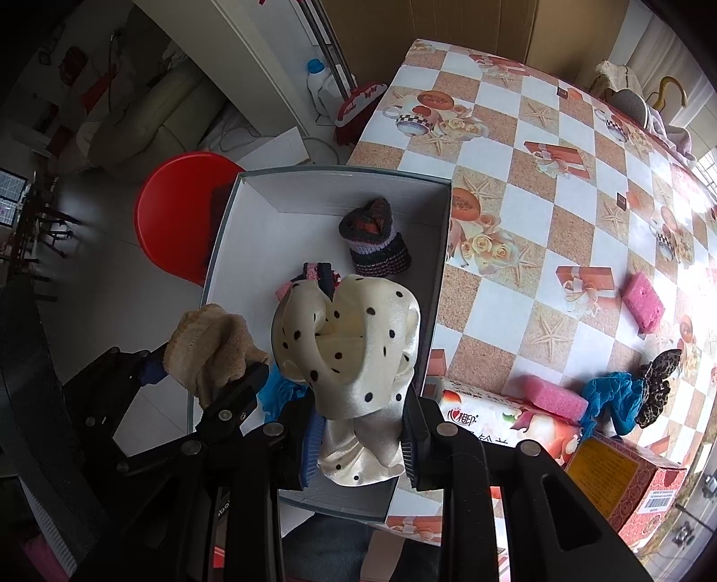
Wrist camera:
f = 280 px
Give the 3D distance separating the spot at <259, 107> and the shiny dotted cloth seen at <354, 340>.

114.0 cm

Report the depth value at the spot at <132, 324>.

114.4 cm

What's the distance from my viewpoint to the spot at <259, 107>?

81.8 cm

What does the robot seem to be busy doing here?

Sorting small fabric items

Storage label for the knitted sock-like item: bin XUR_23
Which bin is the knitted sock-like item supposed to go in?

Bin XUR_23

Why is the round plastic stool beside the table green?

The round plastic stool isn't green; it's red.

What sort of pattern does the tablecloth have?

It has a tan and white checked pattern decorated with starfish, flowers and other pictures.

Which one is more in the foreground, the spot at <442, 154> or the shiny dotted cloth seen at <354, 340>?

the shiny dotted cloth seen at <354, 340>

